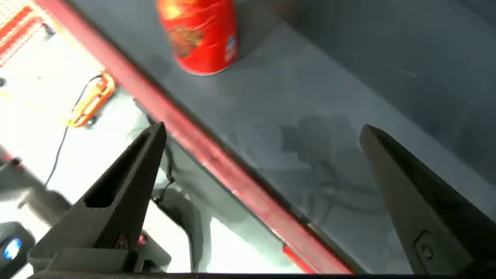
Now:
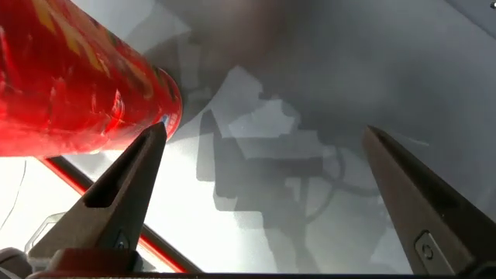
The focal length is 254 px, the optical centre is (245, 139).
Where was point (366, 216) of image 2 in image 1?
[366, 121]
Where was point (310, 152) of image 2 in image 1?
[322, 71]
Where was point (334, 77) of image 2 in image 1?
[342, 22]
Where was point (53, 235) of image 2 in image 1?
on the gripper
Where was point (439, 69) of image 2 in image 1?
[426, 21]
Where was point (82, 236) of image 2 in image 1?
on the gripper
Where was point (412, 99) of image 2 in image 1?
[404, 40]
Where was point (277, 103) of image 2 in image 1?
[298, 36]
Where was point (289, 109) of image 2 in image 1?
[307, 41]
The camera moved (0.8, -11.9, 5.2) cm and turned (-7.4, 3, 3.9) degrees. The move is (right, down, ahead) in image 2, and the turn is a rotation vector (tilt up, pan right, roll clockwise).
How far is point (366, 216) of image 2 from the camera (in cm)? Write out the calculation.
Match in image 1: (366, 121)
Lens distortion: small
With the camera's turn undone = (366, 121) rotated by (7.4, -3, -3.9) degrees = (350, 81)
Shift in y = 81 − 216 = -135 px
Pixels from centre = 81 − 139 = -58 px
Depth = (focal length × move down − pixels from centre × move ahead) ÷ shift = (254 × (-11.9) − (-58) × 5.2) ÷ (-135) = (-3022.6 − (-301.6)) ÷ (-135) = -2721 ÷ (-135) = 20.2 cm
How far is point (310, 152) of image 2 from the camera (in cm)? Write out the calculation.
Match in image 1: (322, 71)
Lens distortion: small
With the camera's turn undone = (322, 71) rotated by (7.4, -3, -3.9) degrees = (305, 31)
Shift in y = 31 − 152 = -121 px
Pixels from centre = 31 − 139 = -108 px
Depth = (focal length × move down − pixels from centre × move ahead) ÷ shift = (254 × (-11.9) − (-108) × 5.2) ÷ (-121) = (-3022.6 − (-561.6)) ÷ (-121) = -2461 ÷ (-121) = 20.3 cm
